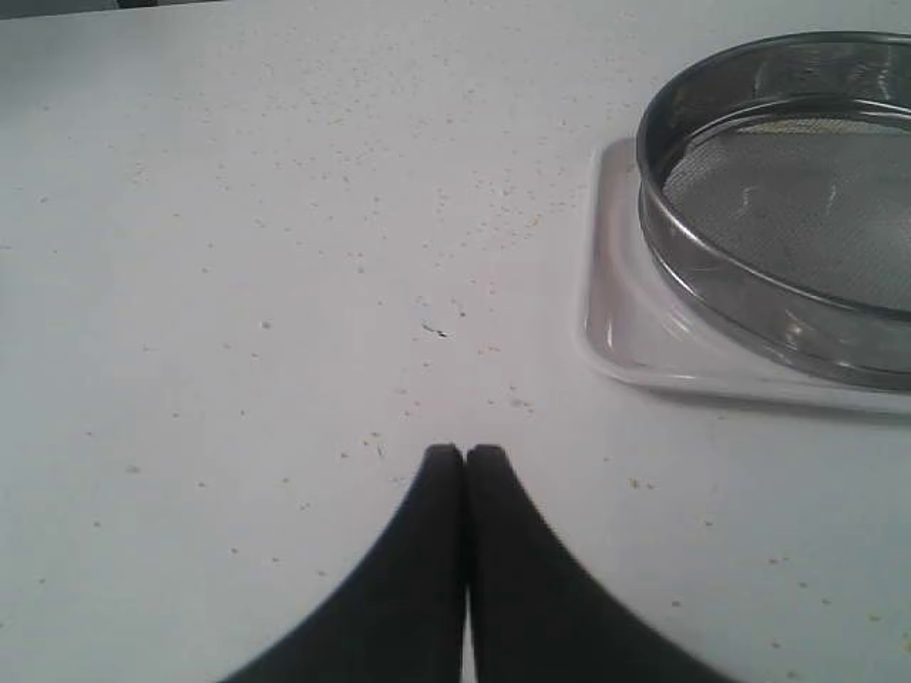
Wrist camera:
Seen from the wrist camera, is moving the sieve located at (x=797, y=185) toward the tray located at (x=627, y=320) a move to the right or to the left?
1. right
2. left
2. left
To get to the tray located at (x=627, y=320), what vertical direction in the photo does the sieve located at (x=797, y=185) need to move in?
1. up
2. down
2. down
